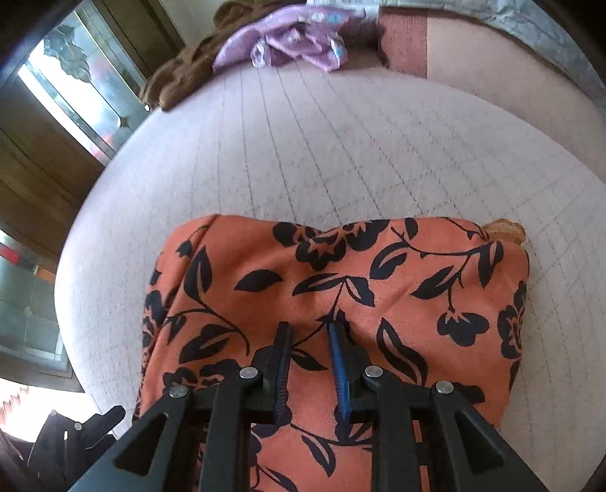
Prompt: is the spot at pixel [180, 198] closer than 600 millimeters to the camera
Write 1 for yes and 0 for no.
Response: 1

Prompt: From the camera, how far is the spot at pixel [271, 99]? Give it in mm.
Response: 273

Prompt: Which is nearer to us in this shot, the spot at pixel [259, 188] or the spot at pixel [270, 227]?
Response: spot at pixel [270, 227]

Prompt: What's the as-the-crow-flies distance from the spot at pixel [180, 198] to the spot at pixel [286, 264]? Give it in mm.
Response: 189

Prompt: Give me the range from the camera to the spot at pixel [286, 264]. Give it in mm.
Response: 123

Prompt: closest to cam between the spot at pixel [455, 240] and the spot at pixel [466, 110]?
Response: spot at pixel [455, 240]

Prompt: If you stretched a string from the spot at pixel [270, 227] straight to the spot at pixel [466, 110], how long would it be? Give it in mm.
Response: 306

